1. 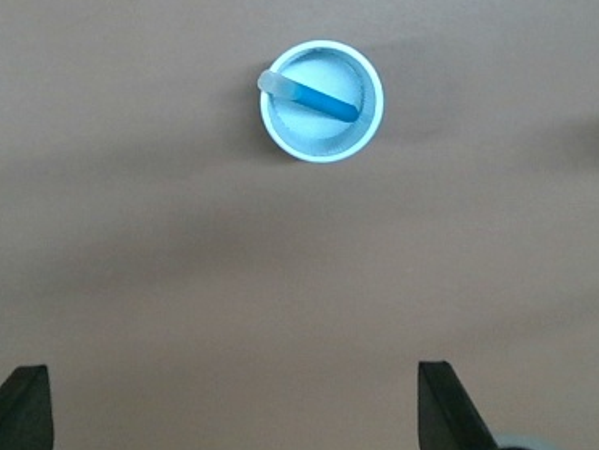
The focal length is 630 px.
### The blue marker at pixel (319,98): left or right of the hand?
right

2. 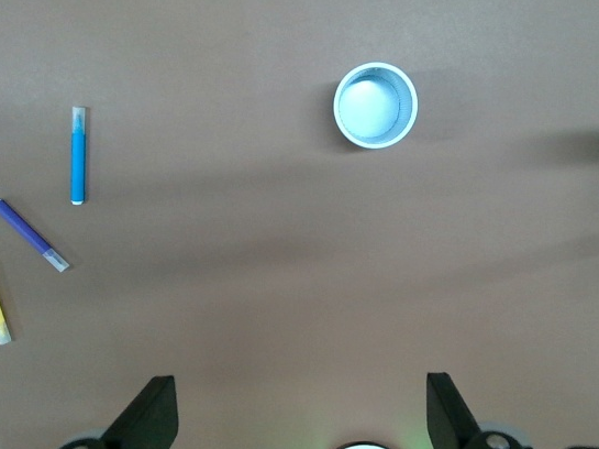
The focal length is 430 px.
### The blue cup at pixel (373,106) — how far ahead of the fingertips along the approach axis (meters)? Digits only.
0.400

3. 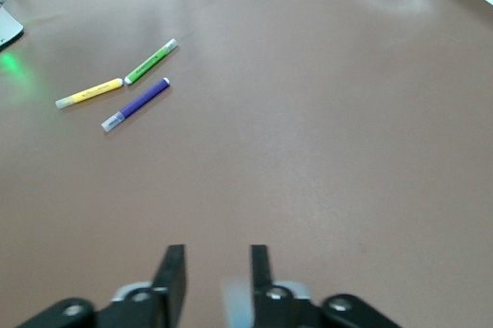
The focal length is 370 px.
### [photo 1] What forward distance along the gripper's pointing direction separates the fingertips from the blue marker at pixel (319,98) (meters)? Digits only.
0.367

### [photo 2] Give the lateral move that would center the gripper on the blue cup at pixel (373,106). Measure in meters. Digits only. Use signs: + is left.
-0.071

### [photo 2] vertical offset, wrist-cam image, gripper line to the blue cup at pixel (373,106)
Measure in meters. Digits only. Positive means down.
-0.168

